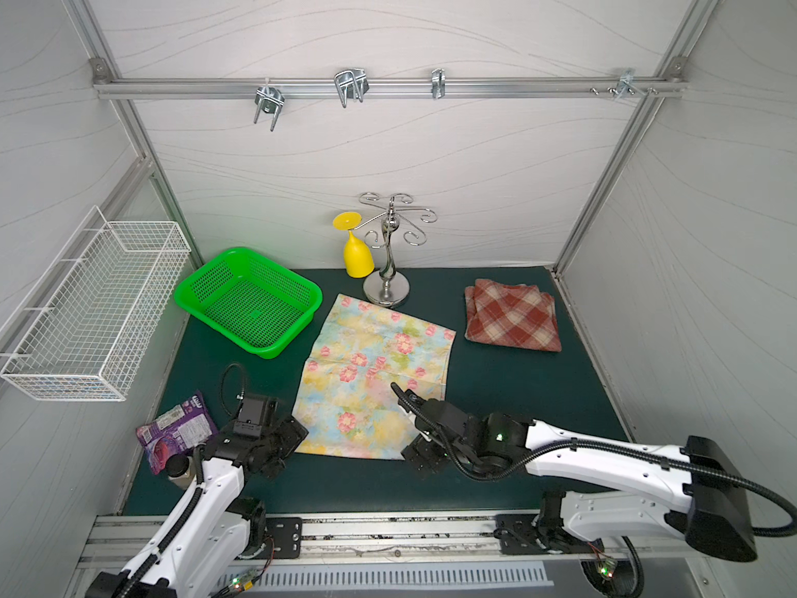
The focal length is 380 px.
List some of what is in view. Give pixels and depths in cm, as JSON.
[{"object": "red plaid skirt", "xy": [517, 316], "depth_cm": 108.9}, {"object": "purple snack packet", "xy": [169, 433], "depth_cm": 86.1}, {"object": "white vent strip", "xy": [270, 576], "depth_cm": 71.3}, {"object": "white wire basket", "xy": [82, 330], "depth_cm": 69.4}, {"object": "yellow plastic goblet", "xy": [358, 257], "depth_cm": 103.8}, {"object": "green plastic basket", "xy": [256, 301], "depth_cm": 114.7}]
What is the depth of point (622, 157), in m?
0.956
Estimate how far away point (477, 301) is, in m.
1.107
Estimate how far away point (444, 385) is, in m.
0.973
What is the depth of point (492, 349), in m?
1.062
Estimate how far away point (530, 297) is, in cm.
111.8
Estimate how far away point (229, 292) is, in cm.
116.9
